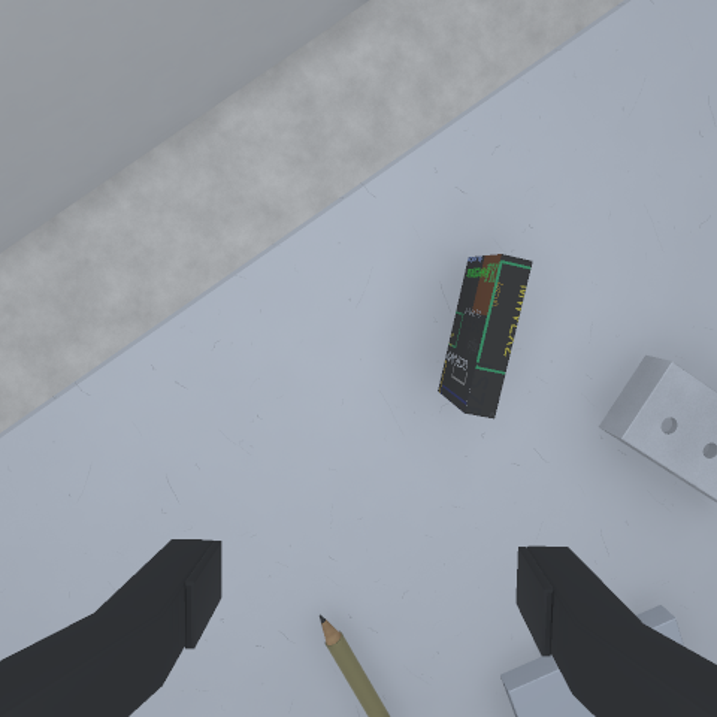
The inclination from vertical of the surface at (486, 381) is 90°.
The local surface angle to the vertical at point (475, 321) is 0°.
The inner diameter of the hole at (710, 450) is 0.8 cm.
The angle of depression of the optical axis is 80°.
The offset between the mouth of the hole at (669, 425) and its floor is 0.4 cm.
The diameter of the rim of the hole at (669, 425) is 0.9 cm.
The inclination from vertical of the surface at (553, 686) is 90°.
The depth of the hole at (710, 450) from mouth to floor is 0.6 cm.
